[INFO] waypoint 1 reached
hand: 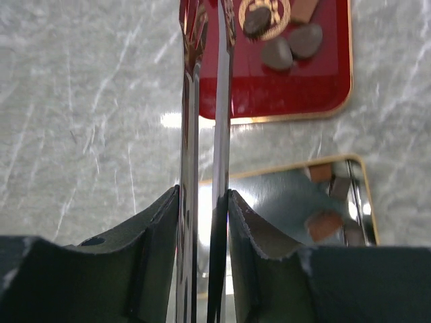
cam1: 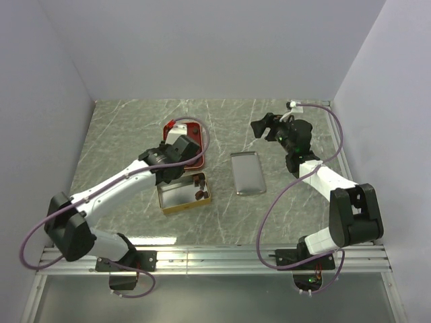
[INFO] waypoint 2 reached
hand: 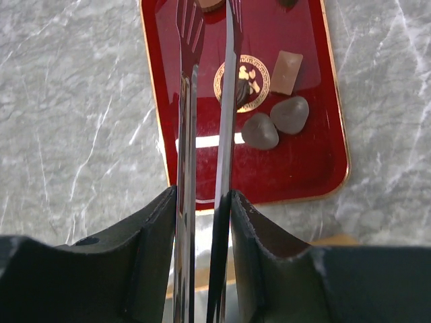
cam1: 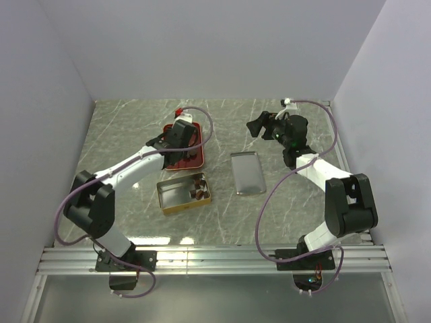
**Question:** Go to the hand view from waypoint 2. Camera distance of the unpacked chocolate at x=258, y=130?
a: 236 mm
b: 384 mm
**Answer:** a

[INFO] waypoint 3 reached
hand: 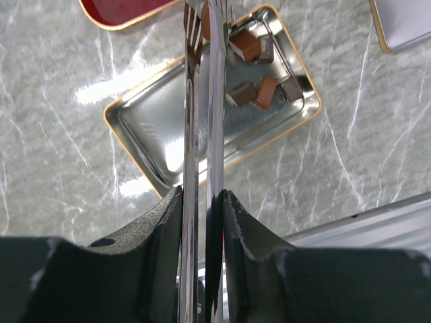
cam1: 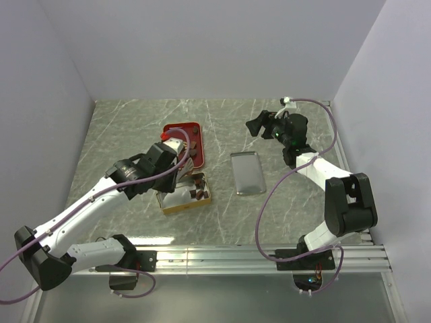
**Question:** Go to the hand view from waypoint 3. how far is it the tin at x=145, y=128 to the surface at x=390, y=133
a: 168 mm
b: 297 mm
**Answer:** b

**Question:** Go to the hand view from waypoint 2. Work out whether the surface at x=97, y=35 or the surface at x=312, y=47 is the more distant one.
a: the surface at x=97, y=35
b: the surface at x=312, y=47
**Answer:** a

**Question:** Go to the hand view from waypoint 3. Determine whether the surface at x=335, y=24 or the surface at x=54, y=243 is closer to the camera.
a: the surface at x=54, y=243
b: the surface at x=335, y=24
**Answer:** a

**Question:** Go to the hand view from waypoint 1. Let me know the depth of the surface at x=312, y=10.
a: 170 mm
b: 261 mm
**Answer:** b

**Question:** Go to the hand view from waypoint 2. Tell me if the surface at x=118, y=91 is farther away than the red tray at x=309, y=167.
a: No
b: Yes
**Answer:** b

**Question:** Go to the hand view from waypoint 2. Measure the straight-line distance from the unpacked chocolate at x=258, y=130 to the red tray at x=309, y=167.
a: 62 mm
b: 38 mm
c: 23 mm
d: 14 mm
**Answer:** a

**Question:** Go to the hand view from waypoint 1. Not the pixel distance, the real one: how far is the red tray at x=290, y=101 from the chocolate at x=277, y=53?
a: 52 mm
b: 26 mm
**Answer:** a

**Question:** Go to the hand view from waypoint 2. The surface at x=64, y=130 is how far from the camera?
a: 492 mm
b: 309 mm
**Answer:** b

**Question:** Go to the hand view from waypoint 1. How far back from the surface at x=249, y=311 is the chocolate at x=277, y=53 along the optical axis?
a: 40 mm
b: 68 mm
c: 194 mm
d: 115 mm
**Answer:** c

